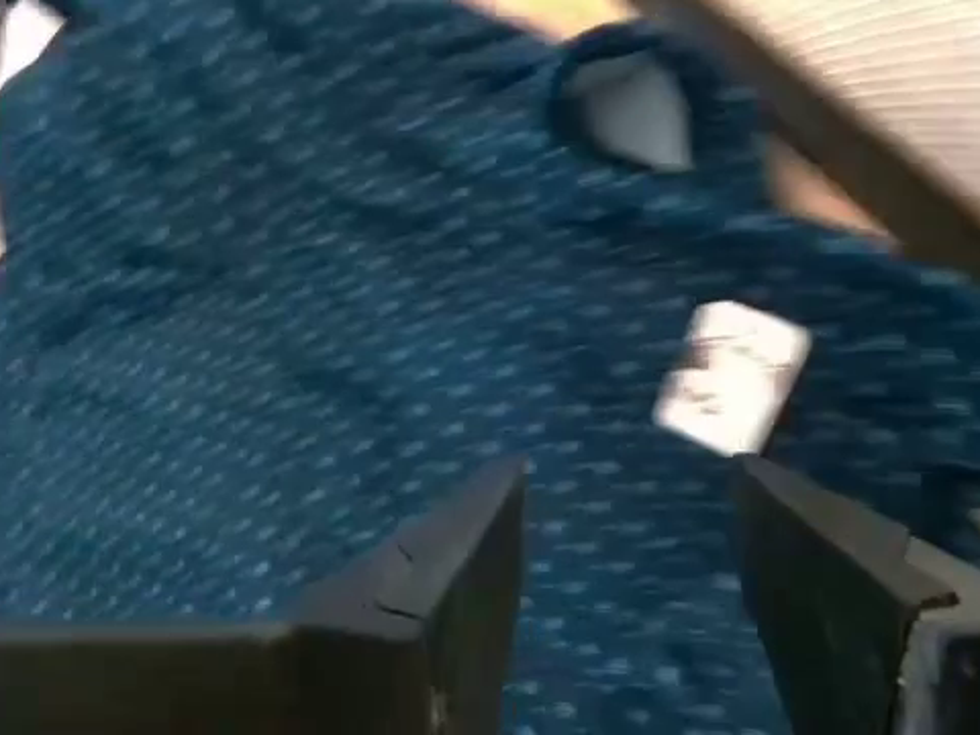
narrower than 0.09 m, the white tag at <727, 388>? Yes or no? Yes
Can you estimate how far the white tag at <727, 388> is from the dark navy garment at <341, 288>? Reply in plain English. Taking depth into account, the dark navy garment at <341, 288> and the white tag at <727, 388> are 0.183 m apart.
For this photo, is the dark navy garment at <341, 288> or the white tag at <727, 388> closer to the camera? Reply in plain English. When the dark navy garment at <341, 288> and the white tag at <727, 388> are compared by distance to the camera, the closer is the white tag.
